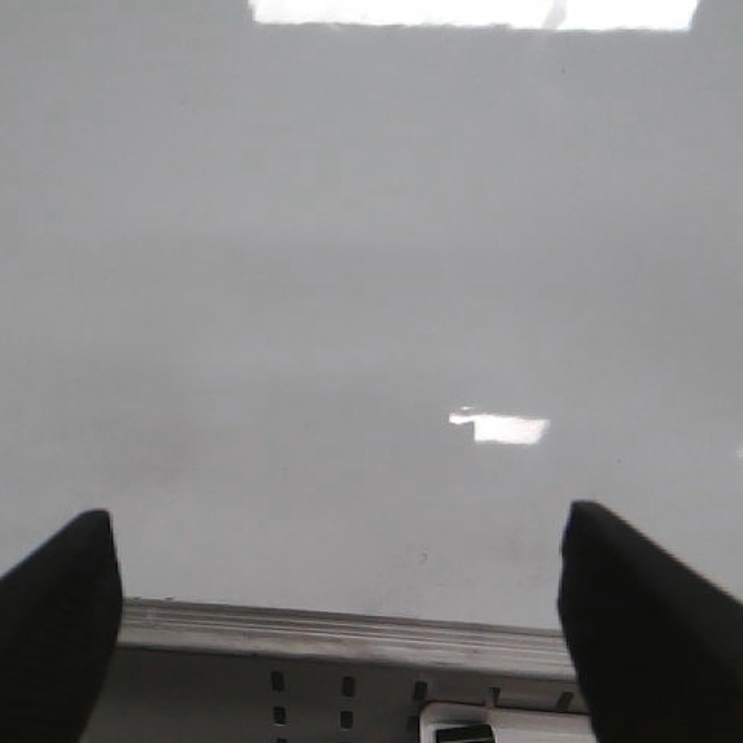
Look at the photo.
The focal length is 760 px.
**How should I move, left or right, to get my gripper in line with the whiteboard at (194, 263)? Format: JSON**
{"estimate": "left"}

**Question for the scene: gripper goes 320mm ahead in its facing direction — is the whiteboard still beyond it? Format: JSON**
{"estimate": false}

